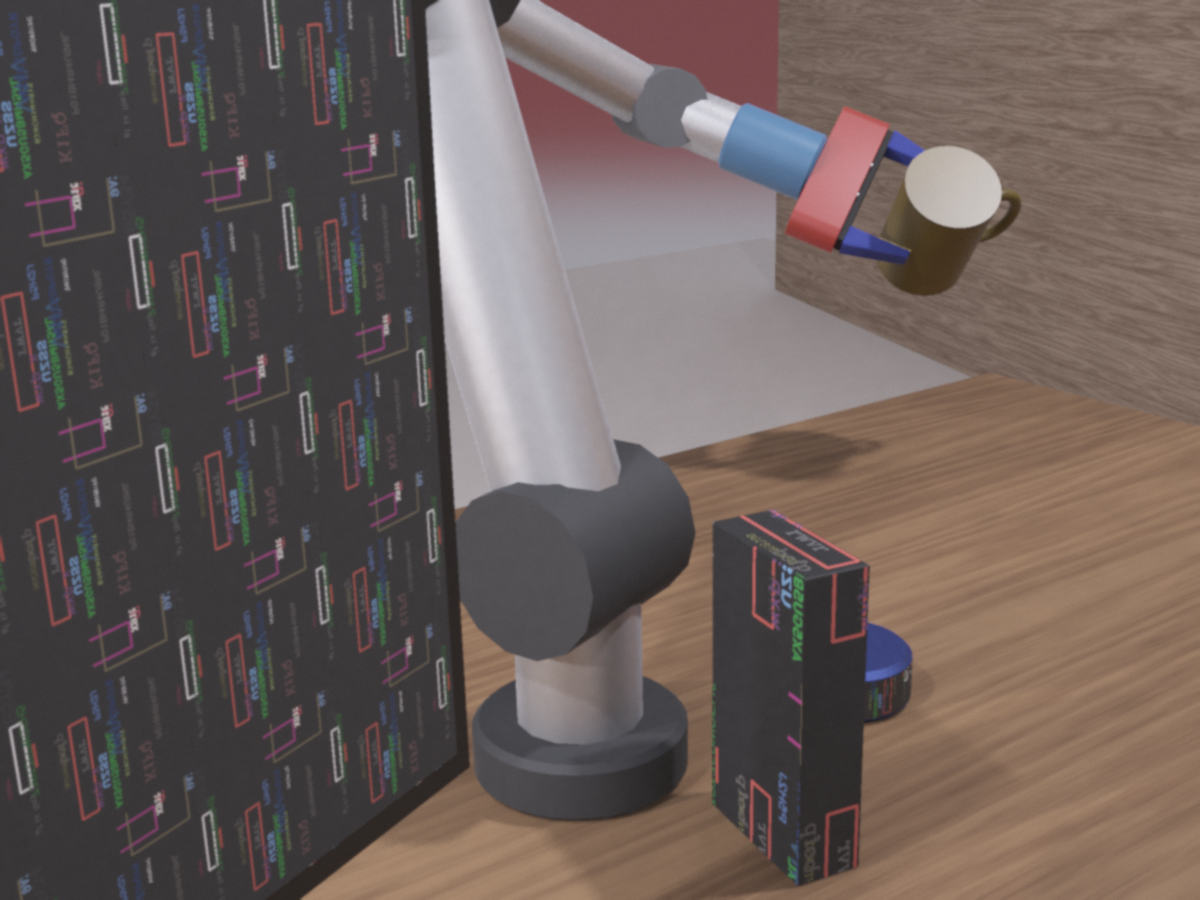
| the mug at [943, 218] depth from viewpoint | 46.6 inches |
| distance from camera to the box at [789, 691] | 28.1 inches |
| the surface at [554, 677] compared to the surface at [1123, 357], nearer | The surface at [554, 677] |
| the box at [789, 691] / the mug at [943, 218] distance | 23.3 inches |
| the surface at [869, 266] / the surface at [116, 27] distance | 192.7 inches |
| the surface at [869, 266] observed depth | 202.7 inches |
